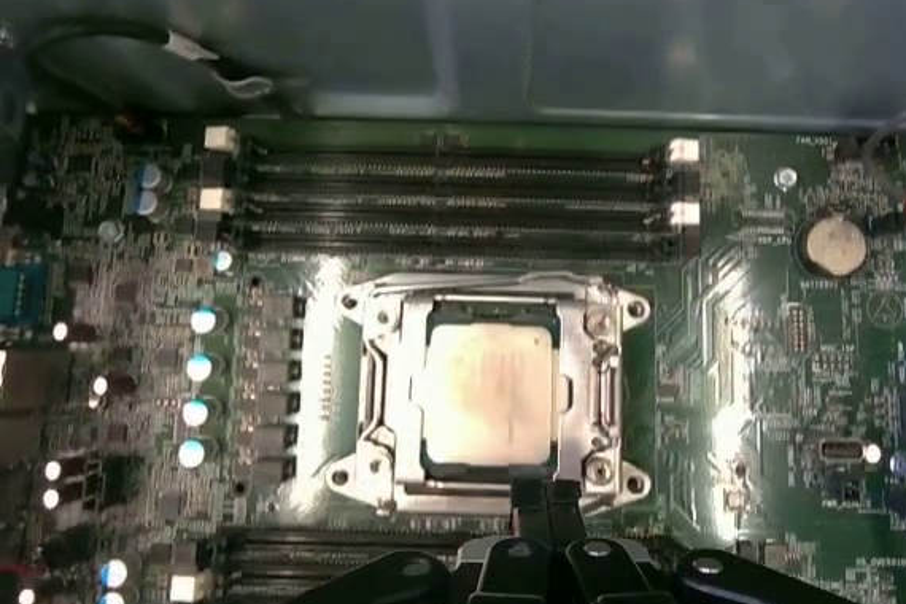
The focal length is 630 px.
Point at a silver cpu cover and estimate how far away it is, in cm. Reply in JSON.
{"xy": [485, 393], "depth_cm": 19.7}
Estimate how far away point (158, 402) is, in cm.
20.2
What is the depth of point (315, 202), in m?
0.210
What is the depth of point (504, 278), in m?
0.208
